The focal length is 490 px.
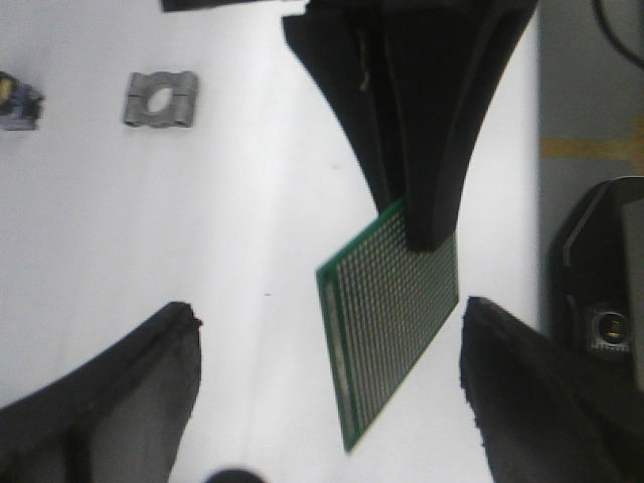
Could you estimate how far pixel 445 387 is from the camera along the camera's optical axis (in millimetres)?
252

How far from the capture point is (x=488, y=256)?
0.263 metres

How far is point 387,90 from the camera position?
0.403ft

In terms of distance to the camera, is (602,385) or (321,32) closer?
(602,385)

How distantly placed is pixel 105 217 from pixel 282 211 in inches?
5.19

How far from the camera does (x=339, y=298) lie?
0.113 m

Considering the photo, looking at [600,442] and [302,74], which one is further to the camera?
[302,74]

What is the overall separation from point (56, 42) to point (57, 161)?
0.354ft

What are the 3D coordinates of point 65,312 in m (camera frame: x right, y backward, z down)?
(-0.172, -0.333, 0.062)

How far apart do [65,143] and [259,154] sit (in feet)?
0.526

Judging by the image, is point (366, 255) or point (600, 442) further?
point (366, 255)

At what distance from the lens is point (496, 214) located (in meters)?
0.267

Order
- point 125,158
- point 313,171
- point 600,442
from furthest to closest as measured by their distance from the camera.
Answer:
point 125,158, point 313,171, point 600,442

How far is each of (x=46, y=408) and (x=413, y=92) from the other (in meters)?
0.092

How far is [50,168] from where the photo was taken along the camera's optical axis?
0.371m

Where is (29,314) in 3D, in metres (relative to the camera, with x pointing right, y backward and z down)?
(-0.201, -0.342, 0.065)

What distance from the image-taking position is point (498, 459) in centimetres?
10.2

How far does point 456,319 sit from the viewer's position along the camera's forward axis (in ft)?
0.853

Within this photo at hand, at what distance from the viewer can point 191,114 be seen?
1.116ft

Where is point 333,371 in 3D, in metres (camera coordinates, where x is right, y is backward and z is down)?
(0.002, -0.115, 0.036)

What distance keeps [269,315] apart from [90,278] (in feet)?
0.439

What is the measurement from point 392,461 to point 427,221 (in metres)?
0.169

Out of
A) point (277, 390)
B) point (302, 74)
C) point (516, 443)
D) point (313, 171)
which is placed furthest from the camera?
point (302, 74)
